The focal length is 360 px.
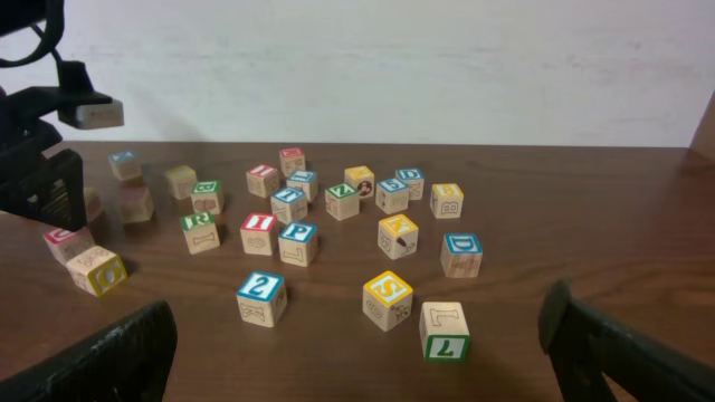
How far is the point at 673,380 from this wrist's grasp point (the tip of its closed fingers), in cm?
6.4

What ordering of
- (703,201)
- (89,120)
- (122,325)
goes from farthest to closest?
(703,201)
(89,120)
(122,325)

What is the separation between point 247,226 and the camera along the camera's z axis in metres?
0.359

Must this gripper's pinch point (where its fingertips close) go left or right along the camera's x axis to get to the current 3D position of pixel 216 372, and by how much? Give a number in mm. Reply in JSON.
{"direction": "left", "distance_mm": 99}

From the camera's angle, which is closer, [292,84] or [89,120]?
[89,120]

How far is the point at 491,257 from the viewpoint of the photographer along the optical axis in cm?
36.5

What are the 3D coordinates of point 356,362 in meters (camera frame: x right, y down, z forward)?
(0.002, 0.119, 0.265)

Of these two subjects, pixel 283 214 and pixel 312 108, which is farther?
pixel 312 108

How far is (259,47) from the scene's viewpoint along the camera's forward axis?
540 millimetres

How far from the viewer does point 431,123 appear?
59.9 cm

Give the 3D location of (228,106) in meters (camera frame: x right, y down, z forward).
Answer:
(-0.204, -0.151, 0.589)

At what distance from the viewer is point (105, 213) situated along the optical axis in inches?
17.18

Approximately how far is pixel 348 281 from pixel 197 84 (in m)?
0.424

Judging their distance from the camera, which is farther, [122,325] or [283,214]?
[283,214]

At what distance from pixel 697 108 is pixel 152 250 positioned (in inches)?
31.89

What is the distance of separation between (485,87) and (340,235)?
35.1 centimetres

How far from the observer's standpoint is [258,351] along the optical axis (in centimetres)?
27.4

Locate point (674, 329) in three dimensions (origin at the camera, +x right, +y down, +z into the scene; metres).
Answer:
(0.255, 0.104, 0.287)

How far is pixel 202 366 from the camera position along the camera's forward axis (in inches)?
10.34

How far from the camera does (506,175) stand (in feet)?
1.688

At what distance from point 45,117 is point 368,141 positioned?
1.760ft

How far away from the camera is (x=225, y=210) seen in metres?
0.440

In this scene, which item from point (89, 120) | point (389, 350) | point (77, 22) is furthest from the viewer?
point (77, 22)

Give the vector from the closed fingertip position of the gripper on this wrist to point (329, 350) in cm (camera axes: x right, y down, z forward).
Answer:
(-1.9, 8.0, 17.9)

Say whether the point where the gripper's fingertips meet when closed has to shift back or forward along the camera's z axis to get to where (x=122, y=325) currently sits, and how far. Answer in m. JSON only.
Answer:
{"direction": "back", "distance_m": 0.018}

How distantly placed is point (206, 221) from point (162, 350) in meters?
0.299

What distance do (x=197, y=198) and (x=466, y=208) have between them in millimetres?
319
